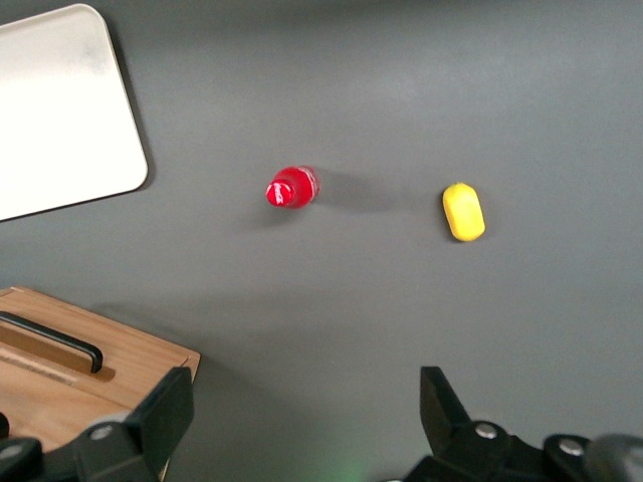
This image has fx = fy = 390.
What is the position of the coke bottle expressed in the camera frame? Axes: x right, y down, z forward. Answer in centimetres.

-3.4, -5.6, 40.8

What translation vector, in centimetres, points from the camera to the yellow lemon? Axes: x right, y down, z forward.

18.3, -3.8, 51.6

